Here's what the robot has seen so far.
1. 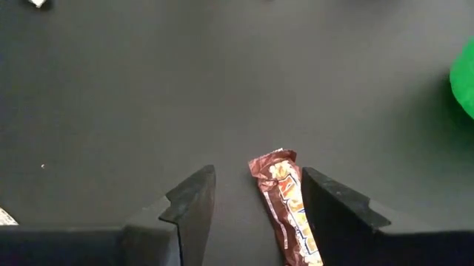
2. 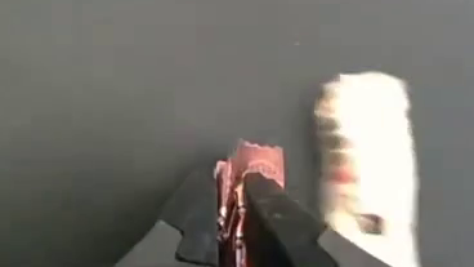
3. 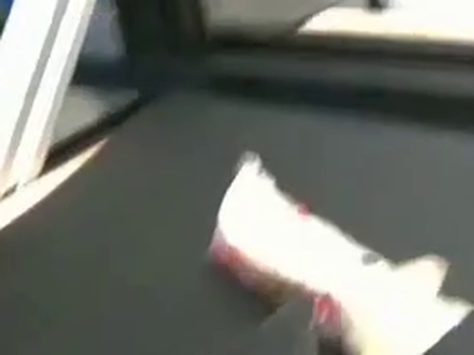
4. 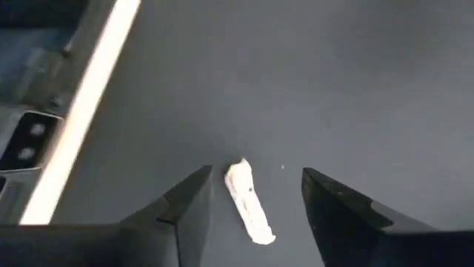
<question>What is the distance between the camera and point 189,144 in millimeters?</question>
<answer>Approximately 211 mm.</answer>
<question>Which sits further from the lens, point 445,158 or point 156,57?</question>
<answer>Point 445,158.</answer>
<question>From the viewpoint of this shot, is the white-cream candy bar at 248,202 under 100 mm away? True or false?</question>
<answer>False.</answer>
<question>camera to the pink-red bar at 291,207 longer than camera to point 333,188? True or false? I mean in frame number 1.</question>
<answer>True.</answer>
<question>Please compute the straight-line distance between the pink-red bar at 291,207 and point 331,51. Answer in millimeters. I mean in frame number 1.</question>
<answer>Approximately 186 mm.</answer>
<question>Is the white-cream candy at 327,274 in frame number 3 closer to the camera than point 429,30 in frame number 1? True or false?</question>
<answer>True.</answer>
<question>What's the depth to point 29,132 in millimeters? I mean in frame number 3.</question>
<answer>Approximately 237 mm.</answer>
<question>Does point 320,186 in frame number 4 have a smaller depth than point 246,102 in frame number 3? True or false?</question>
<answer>True.</answer>
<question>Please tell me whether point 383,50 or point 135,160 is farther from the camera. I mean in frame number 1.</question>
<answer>Point 383,50.</answer>
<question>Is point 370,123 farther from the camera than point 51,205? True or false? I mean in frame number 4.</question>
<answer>True.</answer>
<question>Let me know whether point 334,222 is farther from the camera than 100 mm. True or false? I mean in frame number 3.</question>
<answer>True.</answer>
